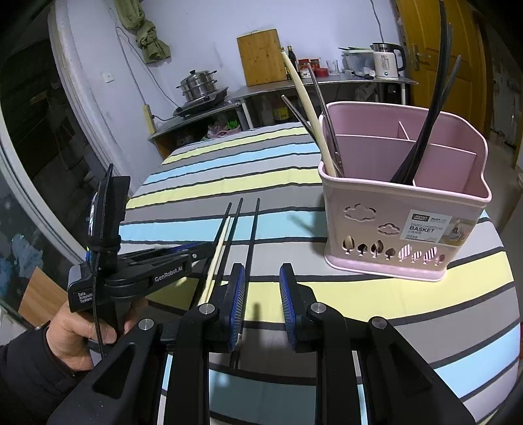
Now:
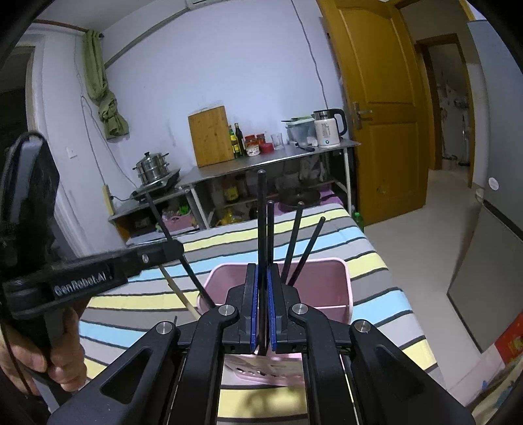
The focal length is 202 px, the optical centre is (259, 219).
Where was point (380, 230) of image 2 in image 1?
hidden
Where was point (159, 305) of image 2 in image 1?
[218, 190]
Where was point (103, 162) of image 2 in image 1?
[143, 84]
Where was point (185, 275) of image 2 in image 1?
[252, 160]
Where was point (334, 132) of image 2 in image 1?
[393, 66]
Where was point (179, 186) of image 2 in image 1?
[228, 100]
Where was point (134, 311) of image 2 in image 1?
[184, 200]
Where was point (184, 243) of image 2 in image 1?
[244, 137]
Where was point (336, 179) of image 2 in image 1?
hidden
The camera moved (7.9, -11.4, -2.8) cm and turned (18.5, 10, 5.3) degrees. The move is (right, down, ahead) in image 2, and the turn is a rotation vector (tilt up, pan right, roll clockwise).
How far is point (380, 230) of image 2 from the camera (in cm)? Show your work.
Same point in image 1: hidden, so can't triangulate
Depth by eye ~ 142.4 cm
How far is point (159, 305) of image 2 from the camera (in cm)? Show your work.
Same point in image 1: (218, 190)
Lens distortion: too large to triangulate
Depth by eye ~ 36.9 cm
